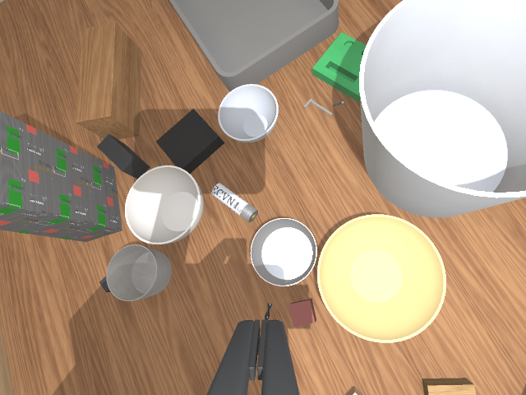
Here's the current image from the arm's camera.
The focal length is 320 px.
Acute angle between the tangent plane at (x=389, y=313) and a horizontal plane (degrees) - 40°
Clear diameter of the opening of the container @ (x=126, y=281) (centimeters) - 6.9 centimeters
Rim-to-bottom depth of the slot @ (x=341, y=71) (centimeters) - 1.4 centimeters
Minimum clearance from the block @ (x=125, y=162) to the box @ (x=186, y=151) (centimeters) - 3.6 centimeters
